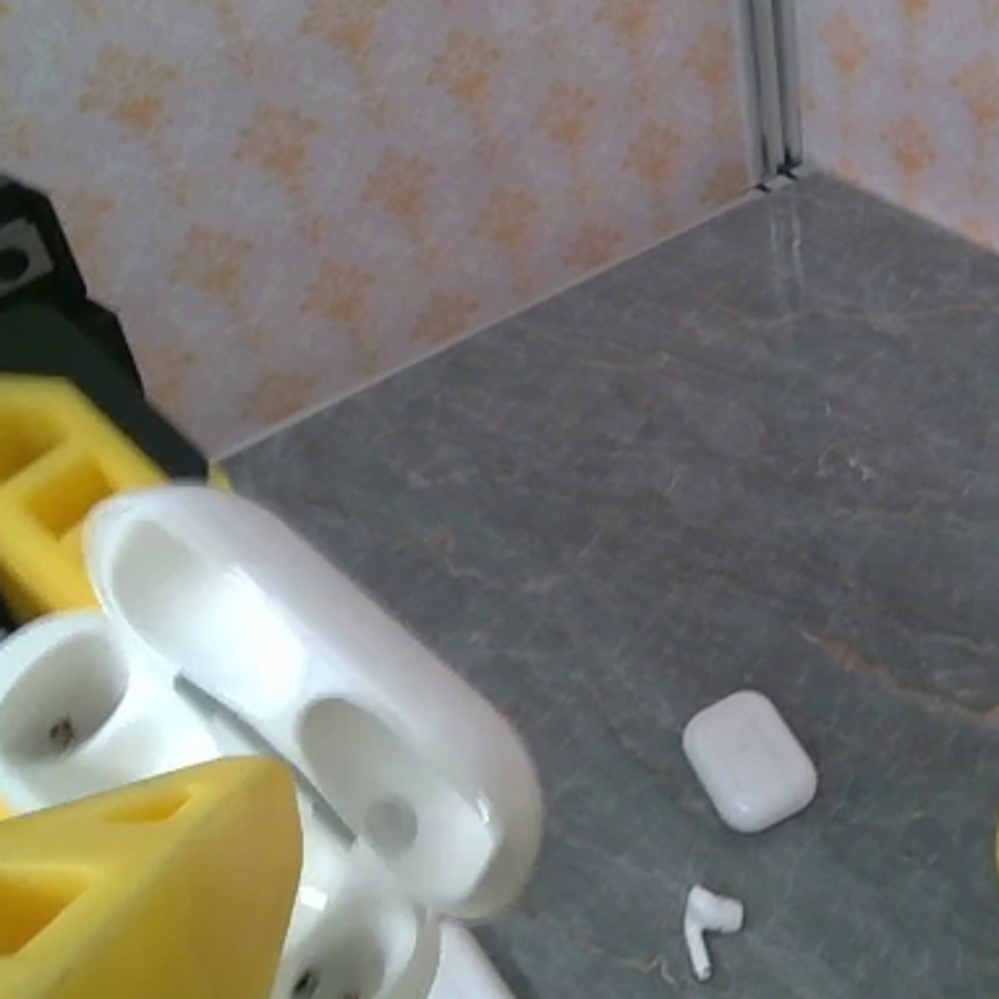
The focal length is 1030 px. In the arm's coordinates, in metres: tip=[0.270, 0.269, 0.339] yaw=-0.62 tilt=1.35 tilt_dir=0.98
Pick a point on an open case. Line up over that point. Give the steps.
Open case: at (299, 702)
Going straight down, the gripper lands: below the image
Gap right in the image: about -0.036 m
Gap up in the image: about 0.012 m
Image right, in the arm's axes = (cos(yaw), sin(yaw)) = (cos(-0.62), sin(-0.62)) = (0.814, -0.581)
Image up, in the arm's axes = (-sin(yaw), cos(yaw)) = (0.581, 0.814)
Move = gap right * image right + gap up * image up = -0.036 * (0.814, -0.581) + 0.012 * (0.581, 0.814) = (-0.022, 0.031) m
Goal = tip + move = (0.270, 0.269) + (-0.022, 0.031) = (0.248, 0.300) m
Distance to move = sqrt((-0.022)^2 + 0.031^2) = 0.038 m
Lined up already (within 0.02 m)? 0.038 >= 0.02, so no
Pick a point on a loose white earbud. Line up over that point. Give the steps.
Loose white earbud: at (704, 908)
Going straight down, the gripper lands: below the image
Gap right in the image: about -0.026 m
Gap up in the image: about 0.138 m
Image right, in the arm's axes = (cos(yaw), sin(yaw)) = (cos(-0.62), sin(-0.62)) = (0.814, -0.581)
Image up, in the arm's axes = (-sin(yaw), cos(yaw)) = (0.581, 0.814)
Move = gap right * image right + gap up * image up = -0.026 * (0.814, -0.581) + 0.138 * (0.581, 0.814) = (0.059, 0.127) m
Goal = tip + move = (0.270, 0.269) + (0.059, 0.127) = (0.329, 0.396) m
Distance to move = sqrt(0.059^2 + 0.127^2) = 0.140 m
Lined up already (within 0.02 m)? 0.140 >= 0.02, so no
